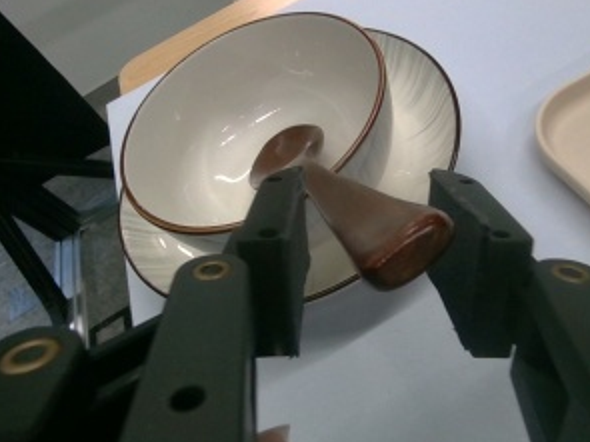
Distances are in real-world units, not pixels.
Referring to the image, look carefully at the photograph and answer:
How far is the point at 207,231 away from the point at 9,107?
3.925ft

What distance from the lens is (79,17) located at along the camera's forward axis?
59.32 inches

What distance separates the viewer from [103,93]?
169.7 cm

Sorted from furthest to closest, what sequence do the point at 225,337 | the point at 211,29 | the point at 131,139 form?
the point at 211,29
the point at 131,139
the point at 225,337

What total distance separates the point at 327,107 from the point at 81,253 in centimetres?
129.2

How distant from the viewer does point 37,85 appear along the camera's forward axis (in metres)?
1.111

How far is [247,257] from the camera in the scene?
0.268 ft

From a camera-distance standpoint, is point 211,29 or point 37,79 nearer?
point 211,29

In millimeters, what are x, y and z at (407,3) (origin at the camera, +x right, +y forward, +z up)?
(80, 300, 155)

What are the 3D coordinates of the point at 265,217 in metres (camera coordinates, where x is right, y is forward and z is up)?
(-0.006, 0.089, 0.001)

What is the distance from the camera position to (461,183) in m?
0.099

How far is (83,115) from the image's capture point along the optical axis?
3.975 feet

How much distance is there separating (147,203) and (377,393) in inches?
4.52

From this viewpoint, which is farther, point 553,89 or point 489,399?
point 553,89

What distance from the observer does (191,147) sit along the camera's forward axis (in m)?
0.212

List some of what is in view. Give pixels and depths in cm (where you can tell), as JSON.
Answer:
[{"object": "brown spoon", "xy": [355, 211]}, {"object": "bowl", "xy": [225, 127], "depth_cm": 21.9}]

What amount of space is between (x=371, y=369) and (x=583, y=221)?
109 millimetres

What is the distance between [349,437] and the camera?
0.161 m
